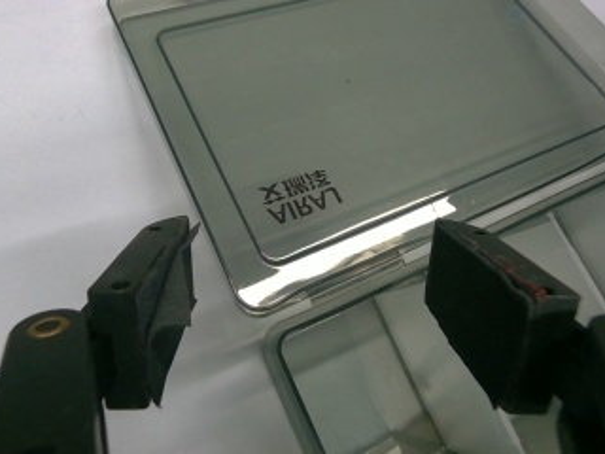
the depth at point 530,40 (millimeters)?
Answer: 204
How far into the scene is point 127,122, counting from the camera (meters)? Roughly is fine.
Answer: 0.15
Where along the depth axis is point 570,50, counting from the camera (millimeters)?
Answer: 202
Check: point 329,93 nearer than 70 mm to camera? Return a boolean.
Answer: false
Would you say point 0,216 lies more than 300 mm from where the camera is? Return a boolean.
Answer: false
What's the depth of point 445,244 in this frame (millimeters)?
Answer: 86
